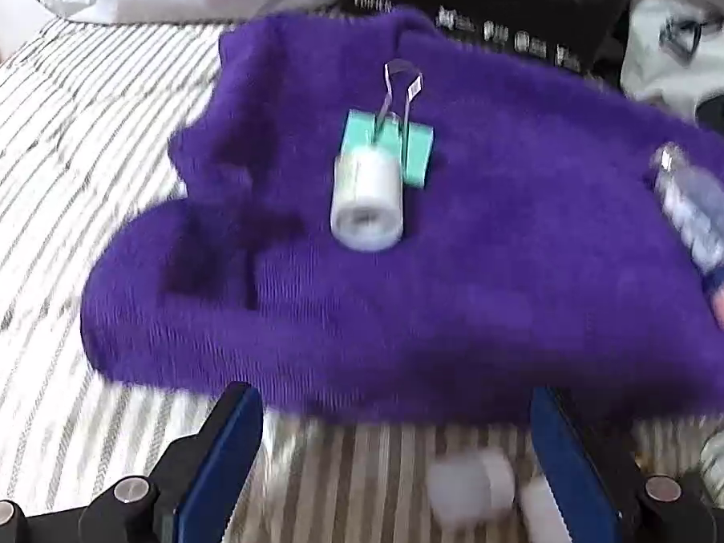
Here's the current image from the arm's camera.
Prompt: Someone directly in front of the camera, looking back at it, wants to face the purple towel at pixel x=539, y=262. Should they turn right or left?
Response: Left

Prompt: Is the arm more likely to bump nearby things while moving the white roll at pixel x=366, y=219 than while moving the purple towel at pixel x=539, y=262?
Response: No

Prompt: Which would be harder to squeeze onto a nearly full shelf, the white roll or the purple towel at pixel x=539, y=262?
Response: The purple towel

Prompt: Which way should the camera turn, right or left, for the purple towel at pixel x=539, y=262 to still be visible after whatever is at the centre of the current view has left the frame?
Response: Right

